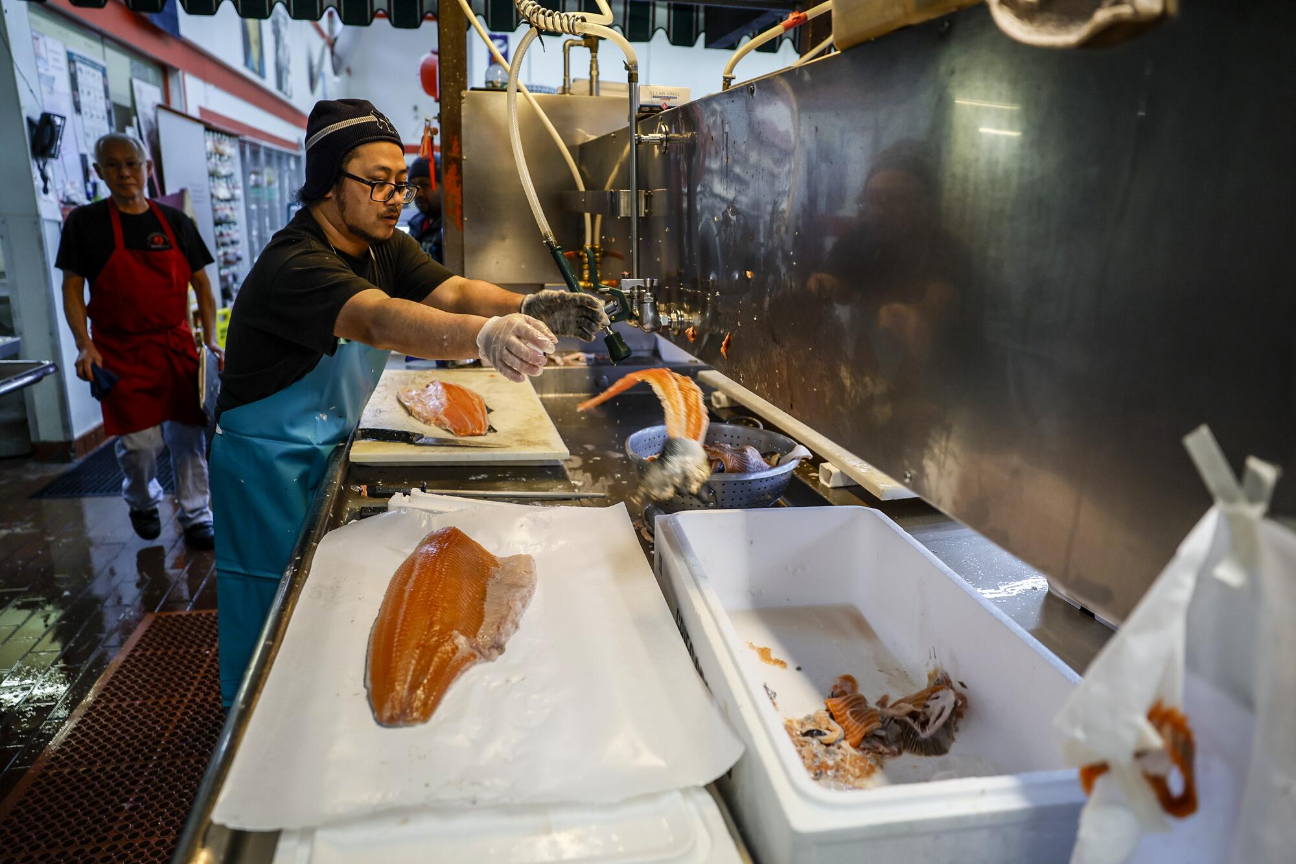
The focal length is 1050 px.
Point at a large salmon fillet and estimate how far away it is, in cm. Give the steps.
Pixel: (442, 621)
Opposite edges: (374, 717), (491, 557)
Apparent size = sqrt((491 - 374)^2 + (717 - 557)^2) = 198 px
Real size: about 36.0 cm
Depth = focal length * real size / apparent size = 1050 * 36.0 / 198 = 190.9 cm
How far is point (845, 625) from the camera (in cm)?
207.5
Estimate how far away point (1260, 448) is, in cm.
117.3
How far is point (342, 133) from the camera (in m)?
2.66
